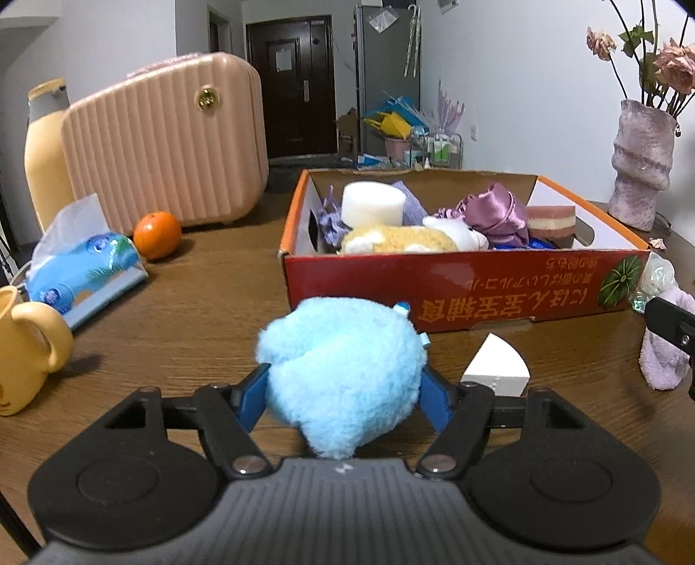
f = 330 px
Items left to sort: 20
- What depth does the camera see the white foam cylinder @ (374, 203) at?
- ~0.287 metres.
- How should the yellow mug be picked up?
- By its handle, keeping it upright
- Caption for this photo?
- Gripper at work on a cluttered wooden table
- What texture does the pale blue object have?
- Soft and fluffy
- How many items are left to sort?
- There are 20 items left to sort.
